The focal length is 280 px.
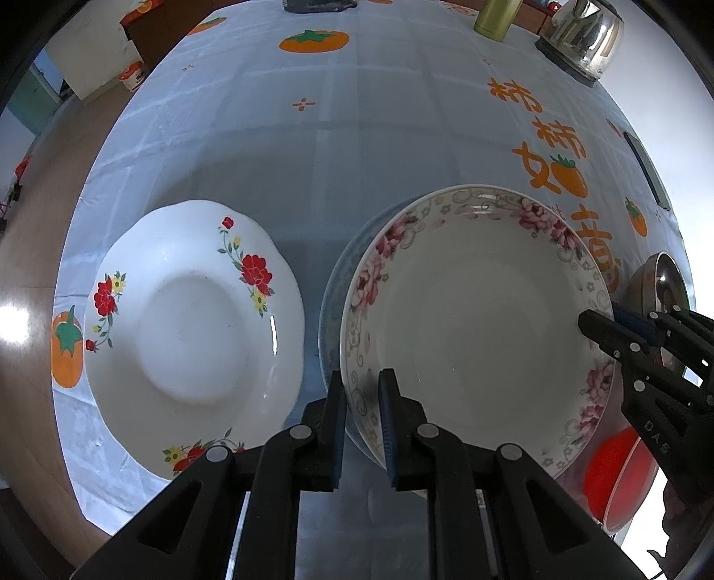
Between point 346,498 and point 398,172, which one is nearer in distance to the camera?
point 346,498

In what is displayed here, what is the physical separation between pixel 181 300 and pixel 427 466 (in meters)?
0.177

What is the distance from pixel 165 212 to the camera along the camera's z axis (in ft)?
0.464

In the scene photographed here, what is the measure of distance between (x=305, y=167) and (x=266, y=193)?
0.036 metres

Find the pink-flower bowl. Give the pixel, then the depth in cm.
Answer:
(478, 330), 14.9 cm

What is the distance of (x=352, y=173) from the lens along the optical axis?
18.4cm

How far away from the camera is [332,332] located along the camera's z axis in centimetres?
16.0

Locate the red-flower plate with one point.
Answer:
(192, 330)

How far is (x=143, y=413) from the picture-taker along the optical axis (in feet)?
0.447

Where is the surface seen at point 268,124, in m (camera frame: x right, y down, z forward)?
(-0.079, -0.159, 0.190)

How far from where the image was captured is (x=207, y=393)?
152mm

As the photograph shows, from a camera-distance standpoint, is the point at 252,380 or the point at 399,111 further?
the point at 399,111

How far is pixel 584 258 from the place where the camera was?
0.130 meters

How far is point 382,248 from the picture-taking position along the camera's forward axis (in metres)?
0.125

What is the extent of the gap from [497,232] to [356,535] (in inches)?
8.74

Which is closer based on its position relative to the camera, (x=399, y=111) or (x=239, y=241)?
(x=239, y=241)

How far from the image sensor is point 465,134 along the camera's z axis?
199mm

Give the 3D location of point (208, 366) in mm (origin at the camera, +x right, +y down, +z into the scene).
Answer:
(-97, 38, 155)

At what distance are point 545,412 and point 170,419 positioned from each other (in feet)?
0.823
